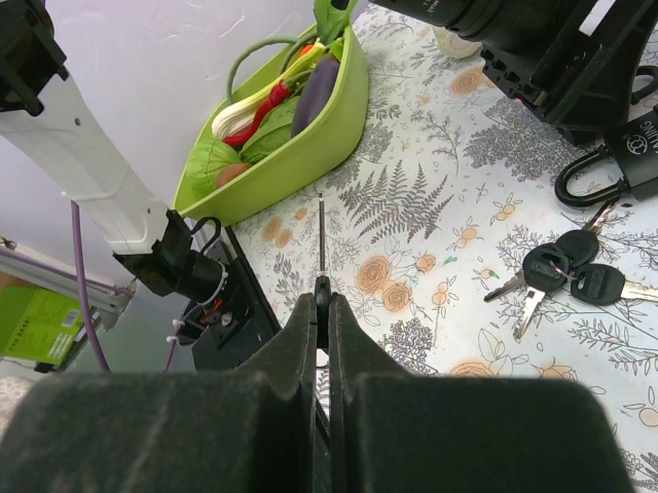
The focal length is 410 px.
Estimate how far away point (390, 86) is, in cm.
53.6
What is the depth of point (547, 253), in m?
0.267
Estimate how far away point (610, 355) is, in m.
0.233
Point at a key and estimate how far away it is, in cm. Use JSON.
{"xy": [599, 287], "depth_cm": 24.8}
